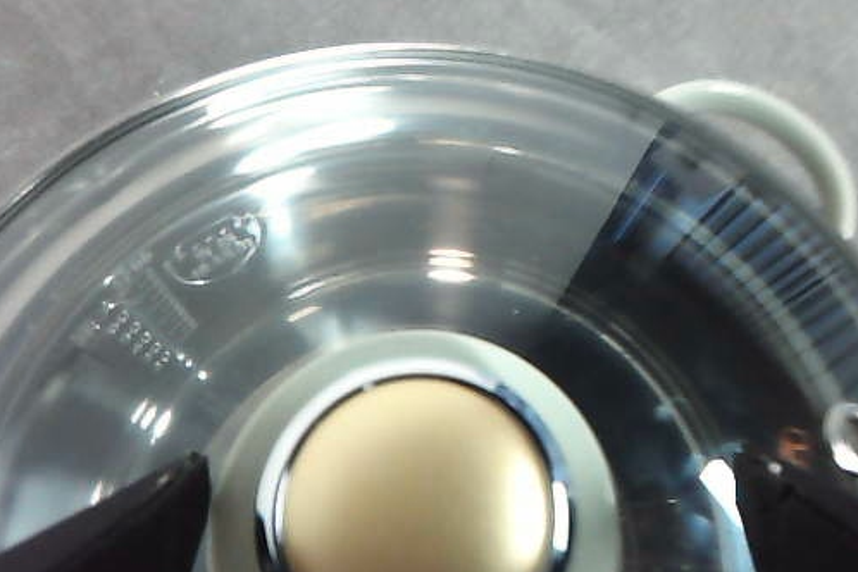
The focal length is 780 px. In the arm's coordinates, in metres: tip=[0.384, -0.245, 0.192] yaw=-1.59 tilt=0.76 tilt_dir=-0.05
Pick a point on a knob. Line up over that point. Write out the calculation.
Knob: at (422, 516)
Spot straight below the gripper: (472, 474)
Offset right in the picture ≈ -0.007 m
Offset up in the picture ≈ -0.010 m
Picture right, in the arm's axes = (cos(yaw), sin(yaw)) = (cos(-1.59), sin(-1.59)) = (-0.019, -1.000)
Picture up, in the arm's axes = (-sin(yaw), cos(yaw)) = (1.000, -0.019)
Move = offset right * picture right + offset up * picture up = -0.007 * (-0.019, -1.000) + (-0.010) * (1.000, -0.019) = (-0.010, 0.007) m
Target = tip + move = (0.384, -0.245) + (-0.010, 0.007) = (0.374, -0.238) m
Distance to move = sqrt((-0.010)^2 + 0.007^2) = 0.012 m
Lined up before the move (within 0.02 m)? 0.012 < 0.02, so yes
